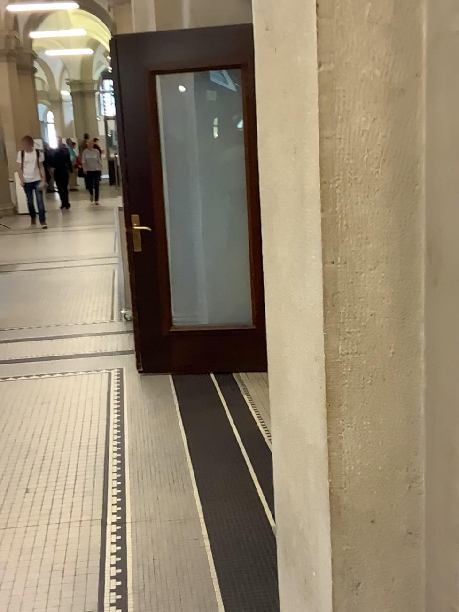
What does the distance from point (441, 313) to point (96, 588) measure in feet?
6.29

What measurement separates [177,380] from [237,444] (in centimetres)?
114

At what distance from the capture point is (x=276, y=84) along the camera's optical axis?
148cm

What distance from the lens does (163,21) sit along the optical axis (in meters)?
4.81

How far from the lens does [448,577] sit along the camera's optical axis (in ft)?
4.22

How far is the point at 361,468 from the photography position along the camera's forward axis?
1.34 meters

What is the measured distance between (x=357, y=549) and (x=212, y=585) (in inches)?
54.7

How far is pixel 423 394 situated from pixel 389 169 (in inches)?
15.3

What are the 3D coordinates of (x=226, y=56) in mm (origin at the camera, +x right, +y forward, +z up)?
(-16, 4511, 1502)

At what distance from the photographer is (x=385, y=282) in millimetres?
1283

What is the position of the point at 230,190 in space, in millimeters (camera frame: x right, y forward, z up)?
(6, 4851, 746)

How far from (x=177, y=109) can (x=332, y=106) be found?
3837 millimetres

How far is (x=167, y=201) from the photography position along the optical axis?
16.1 feet

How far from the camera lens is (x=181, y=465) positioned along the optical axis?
11.8ft

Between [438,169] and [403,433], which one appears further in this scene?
[403,433]

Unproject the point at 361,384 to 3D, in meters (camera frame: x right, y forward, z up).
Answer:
(0.23, 1.31, -0.14)

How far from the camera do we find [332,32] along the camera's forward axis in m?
1.18

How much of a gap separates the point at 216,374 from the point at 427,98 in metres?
3.86

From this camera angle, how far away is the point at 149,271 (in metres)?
4.87
